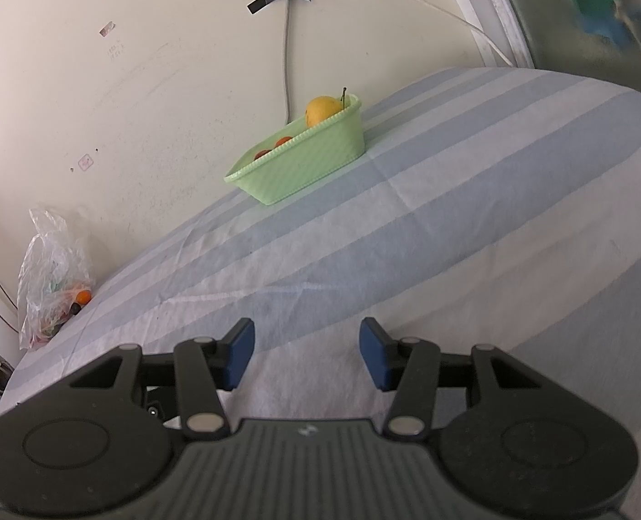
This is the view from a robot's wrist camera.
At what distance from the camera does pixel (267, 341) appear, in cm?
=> ~20.0cm.
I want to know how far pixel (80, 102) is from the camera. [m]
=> ~0.458m.
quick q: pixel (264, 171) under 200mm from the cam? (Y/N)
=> N.
